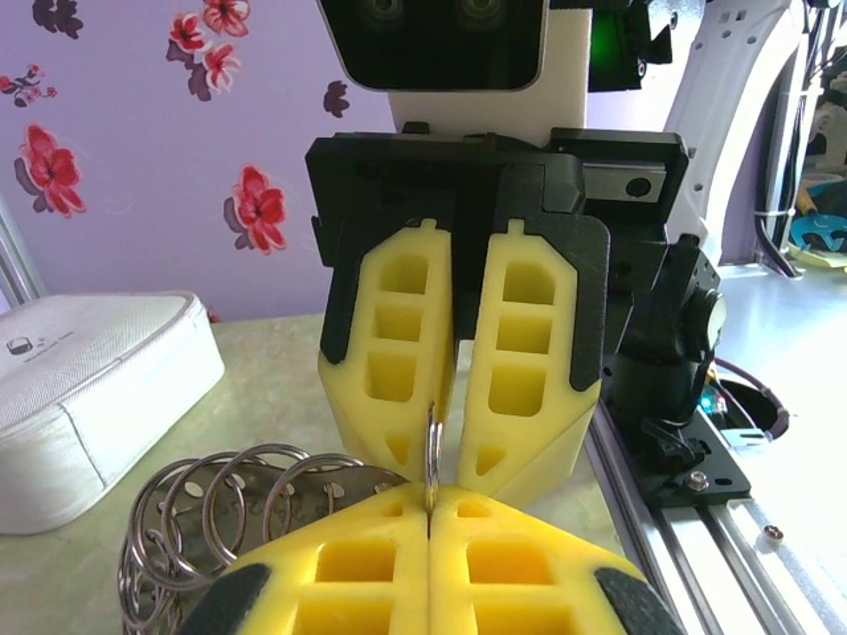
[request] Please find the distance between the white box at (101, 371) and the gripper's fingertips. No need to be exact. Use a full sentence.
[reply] The distance from the fingertips to the white box at (101, 371) is 43cm.
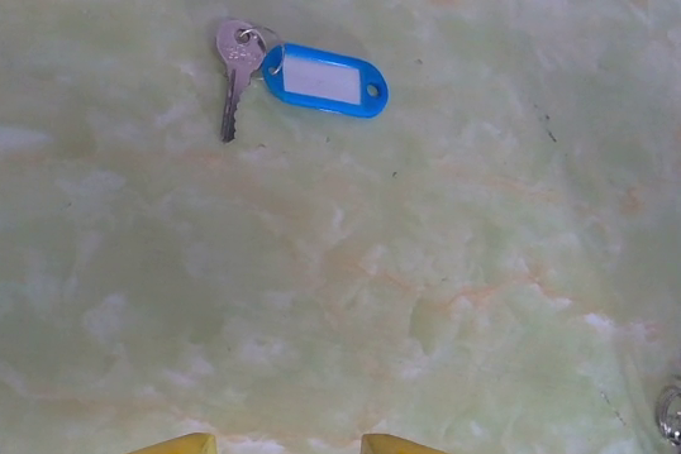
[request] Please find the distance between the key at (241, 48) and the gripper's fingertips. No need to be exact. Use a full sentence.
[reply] The distance from the fingertips to the key at (241, 48) is 13cm.
